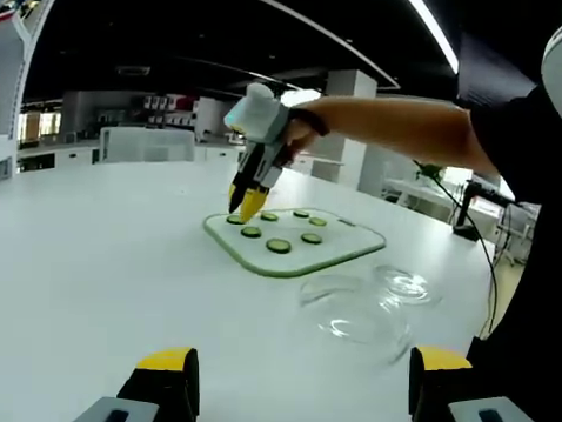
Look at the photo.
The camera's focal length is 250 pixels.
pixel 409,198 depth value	228 cm
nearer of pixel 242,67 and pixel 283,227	Pixel 283,227
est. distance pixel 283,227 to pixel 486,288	36 cm
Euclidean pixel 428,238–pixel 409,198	202 cm
